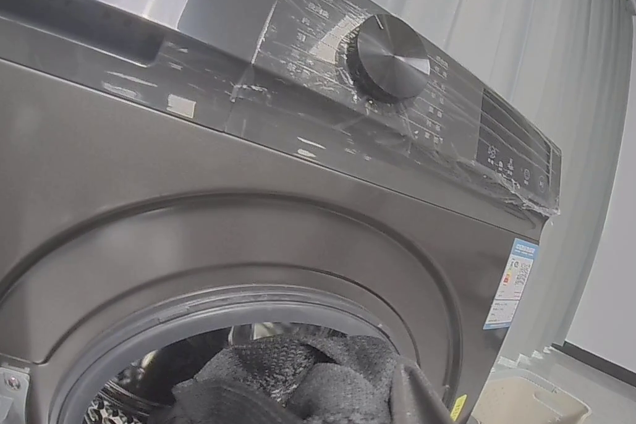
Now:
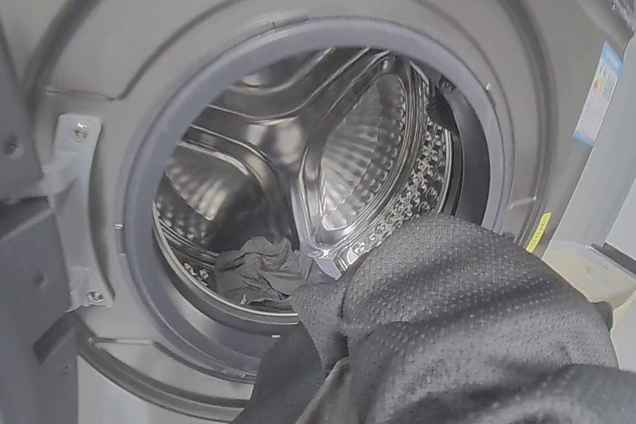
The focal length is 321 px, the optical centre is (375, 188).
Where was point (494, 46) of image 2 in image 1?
[388, 285]
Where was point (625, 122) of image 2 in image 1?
[572, 231]
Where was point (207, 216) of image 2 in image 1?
[141, 370]
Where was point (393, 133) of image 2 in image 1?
hidden
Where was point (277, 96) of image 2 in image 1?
hidden
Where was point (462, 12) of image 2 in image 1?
[352, 266]
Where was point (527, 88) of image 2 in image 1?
[427, 309]
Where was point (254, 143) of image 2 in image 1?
hidden
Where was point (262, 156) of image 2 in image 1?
hidden
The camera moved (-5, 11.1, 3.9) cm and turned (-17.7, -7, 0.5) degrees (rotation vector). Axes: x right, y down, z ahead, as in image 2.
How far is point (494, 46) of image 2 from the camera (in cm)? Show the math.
Match in image 1: (388, 285)
Lens distortion: too large to triangulate
Depth by eye ≈ 23.5 cm
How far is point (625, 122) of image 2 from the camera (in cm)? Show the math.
Match in image 1: (572, 231)
Lens distortion: too large to triangulate
Depth by eye ≈ 152.3 cm
